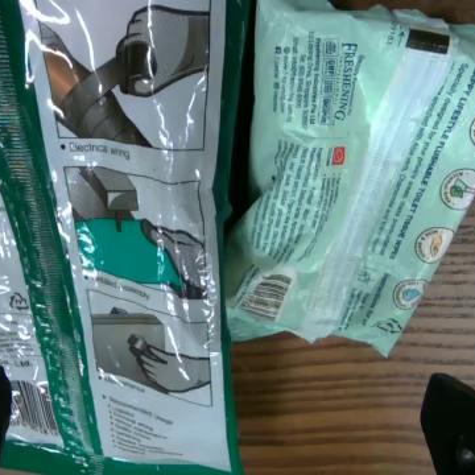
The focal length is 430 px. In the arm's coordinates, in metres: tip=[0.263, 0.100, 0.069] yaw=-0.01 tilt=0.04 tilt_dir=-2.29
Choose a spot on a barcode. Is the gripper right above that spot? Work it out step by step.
Barcode: at (265, 297)
Spot straight below the gripper: (220, 284)
Offset right in the image ≈ 0.016 m
Offset up in the image ≈ -0.012 m
Image right, in the arm's axes = (cos(yaw), sin(yaw)) = (cos(-0.01), sin(-0.01)) = (1.000, -0.010)
Image up, in the arm's axes = (-sin(yaw), cos(yaw)) = (0.010, 1.000)
Move = offset right × image right + offset up × image up = 0.016 × (1.000, -0.010) + (-0.012) × (0.010, 1.000) = (0.016, -0.012) m
Goal = tip + move = (0.263, 0.100) + (0.016, -0.012) = (0.279, 0.088) m
Length of the move = √(0.016² + (-0.012)²) = 0.02000 m
Lined up (within 0.02 m)? 0.02000 ≥ 0.02, so no
